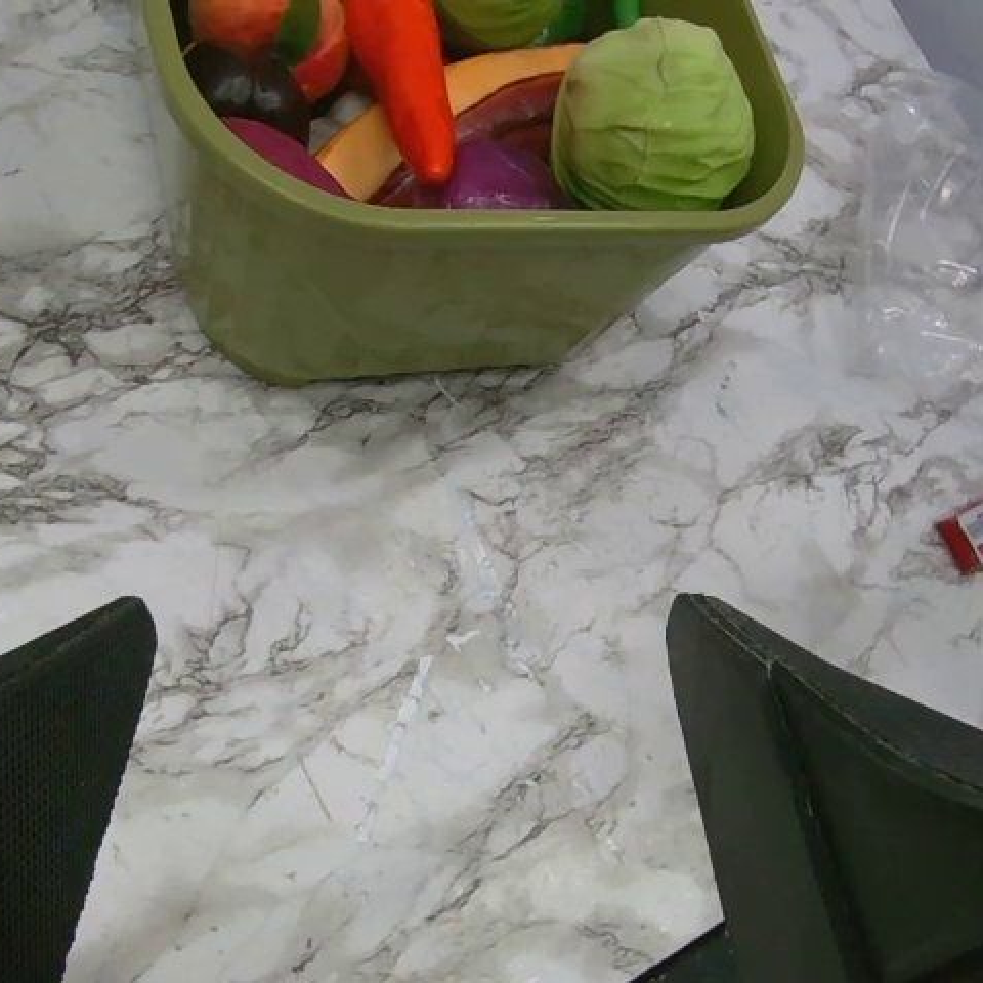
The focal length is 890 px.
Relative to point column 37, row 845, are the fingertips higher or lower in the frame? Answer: Higher
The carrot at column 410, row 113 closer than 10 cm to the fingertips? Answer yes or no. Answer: No
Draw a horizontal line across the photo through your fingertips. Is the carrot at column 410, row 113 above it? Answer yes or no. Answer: Yes
